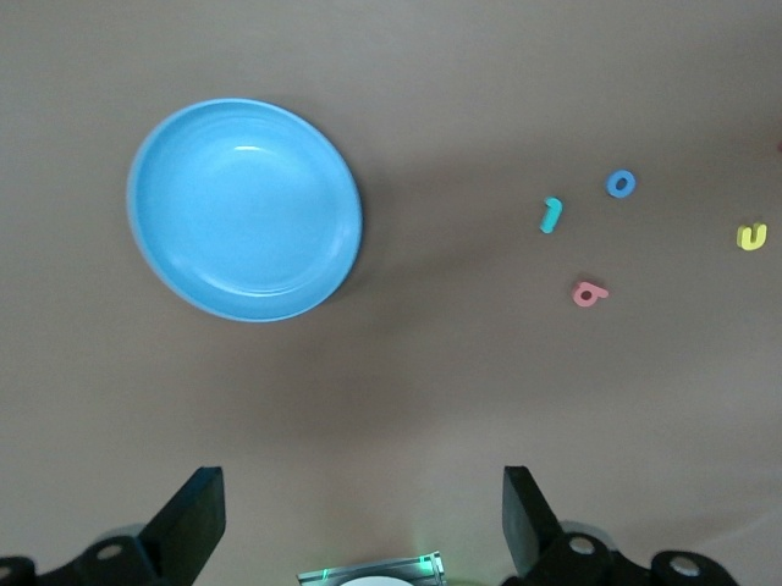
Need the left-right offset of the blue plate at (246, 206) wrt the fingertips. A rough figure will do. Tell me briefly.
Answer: 0.12 meters left, more or less.
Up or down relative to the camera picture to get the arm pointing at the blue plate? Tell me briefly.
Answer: In the picture, up.
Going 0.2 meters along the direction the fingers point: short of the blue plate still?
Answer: yep
